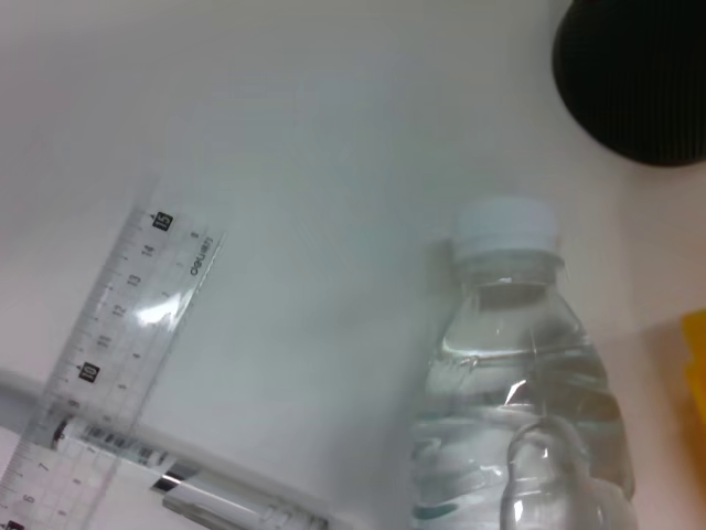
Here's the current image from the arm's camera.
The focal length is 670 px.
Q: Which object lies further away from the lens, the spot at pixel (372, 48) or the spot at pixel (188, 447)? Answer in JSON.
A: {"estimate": "spot at pixel (372, 48)"}
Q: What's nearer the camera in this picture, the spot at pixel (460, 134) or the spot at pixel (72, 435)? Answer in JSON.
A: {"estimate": "spot at pixel (72, 435)"}
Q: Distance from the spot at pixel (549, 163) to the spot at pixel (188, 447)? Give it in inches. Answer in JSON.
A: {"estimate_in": 6.2}
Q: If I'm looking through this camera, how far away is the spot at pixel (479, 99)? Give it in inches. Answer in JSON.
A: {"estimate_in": 9.7}
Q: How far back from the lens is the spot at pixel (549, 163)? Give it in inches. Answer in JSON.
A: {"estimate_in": 9.5}
